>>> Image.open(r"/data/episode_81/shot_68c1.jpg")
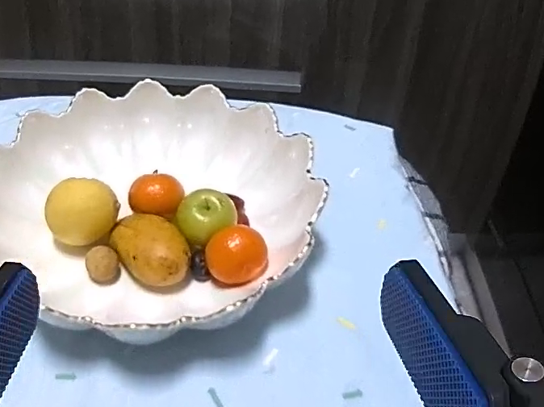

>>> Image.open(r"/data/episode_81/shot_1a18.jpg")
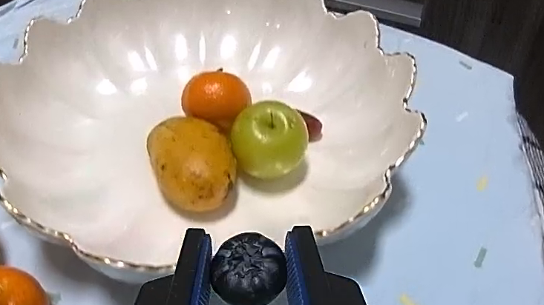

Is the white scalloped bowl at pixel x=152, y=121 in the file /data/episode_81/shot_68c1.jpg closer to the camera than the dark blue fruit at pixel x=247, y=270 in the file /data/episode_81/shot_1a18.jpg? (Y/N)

N.

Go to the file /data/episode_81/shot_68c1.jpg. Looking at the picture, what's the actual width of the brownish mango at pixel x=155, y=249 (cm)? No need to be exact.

5 cm.

